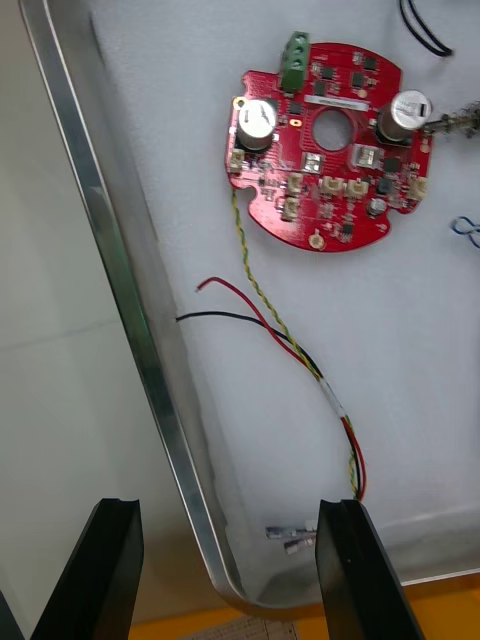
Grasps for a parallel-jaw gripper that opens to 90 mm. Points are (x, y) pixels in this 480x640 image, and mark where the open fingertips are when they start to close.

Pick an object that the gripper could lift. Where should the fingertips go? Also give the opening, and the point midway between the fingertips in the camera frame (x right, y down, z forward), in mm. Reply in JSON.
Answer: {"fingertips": [[397, 80], [397, 166]], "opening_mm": 36, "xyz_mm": [72, -85, 169]}

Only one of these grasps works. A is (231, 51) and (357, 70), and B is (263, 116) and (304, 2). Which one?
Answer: A

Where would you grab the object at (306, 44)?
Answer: [[258, 54], [331, 73]]

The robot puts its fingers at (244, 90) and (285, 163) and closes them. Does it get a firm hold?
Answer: Yes

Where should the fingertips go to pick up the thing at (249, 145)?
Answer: [[211, 127], [298, 138]]

